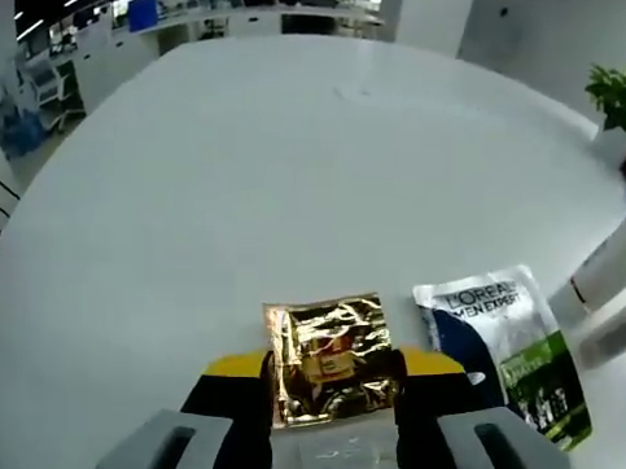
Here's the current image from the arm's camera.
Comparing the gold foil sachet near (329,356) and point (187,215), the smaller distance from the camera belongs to the gold foil sachet near (329,356).
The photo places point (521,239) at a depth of 19.7 centimetres.
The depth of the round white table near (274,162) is 23.8 centimetres.
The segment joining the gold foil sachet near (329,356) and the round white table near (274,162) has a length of 17.6 centimetres.
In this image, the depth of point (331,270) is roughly 17.0 centimetres.
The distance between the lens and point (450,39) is 187.5 centimetres.
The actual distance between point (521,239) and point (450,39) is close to 274.0 centimetres.
